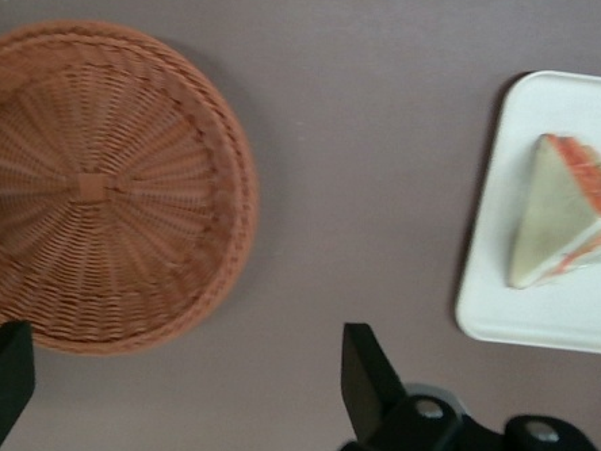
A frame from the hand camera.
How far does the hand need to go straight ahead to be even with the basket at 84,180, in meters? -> ~0.318 m
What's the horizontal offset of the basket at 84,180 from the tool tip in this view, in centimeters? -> left: 12.0 cm
